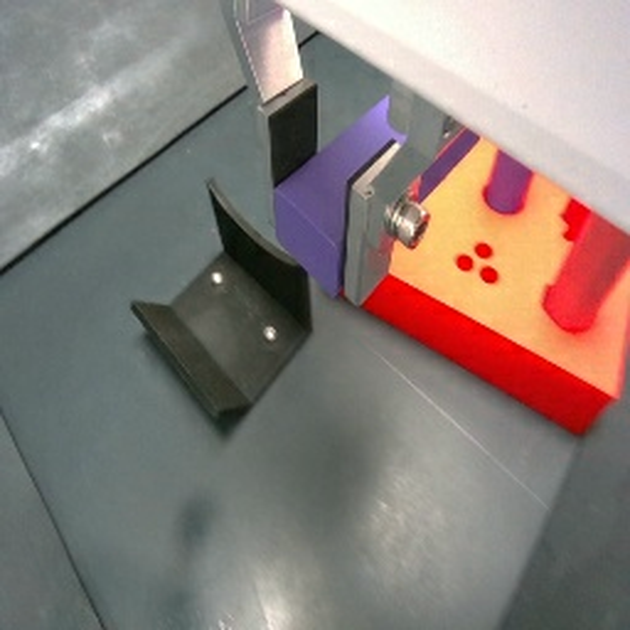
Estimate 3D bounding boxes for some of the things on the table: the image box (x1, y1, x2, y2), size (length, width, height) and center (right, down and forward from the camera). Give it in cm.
black metal bracket: [133, 182, 310, 428], [11.5, 10.6, 5.7], [-8.0, -0.1, 33.1] cm

